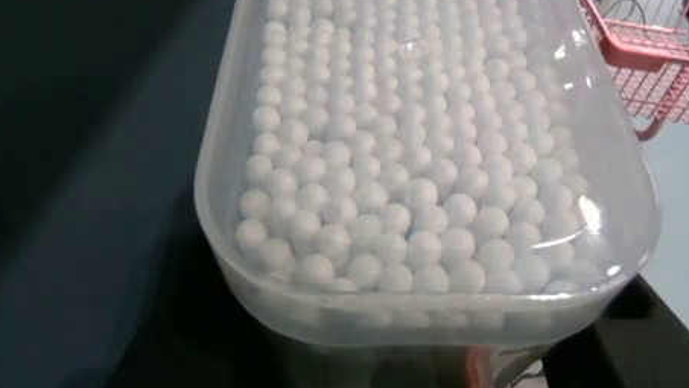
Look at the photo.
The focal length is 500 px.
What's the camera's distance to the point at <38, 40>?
around 214 mm
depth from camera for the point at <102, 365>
around 136 mm
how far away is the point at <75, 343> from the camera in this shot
around 137 mm
